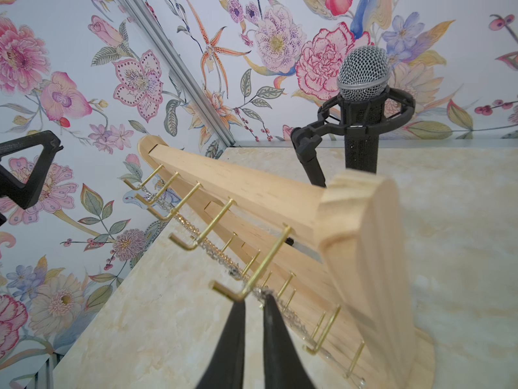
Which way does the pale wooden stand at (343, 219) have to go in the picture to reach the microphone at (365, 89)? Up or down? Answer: up
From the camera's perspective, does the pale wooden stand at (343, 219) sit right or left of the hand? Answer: right
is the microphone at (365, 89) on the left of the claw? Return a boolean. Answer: false
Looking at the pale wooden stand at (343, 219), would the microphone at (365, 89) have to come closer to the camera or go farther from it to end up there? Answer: closer
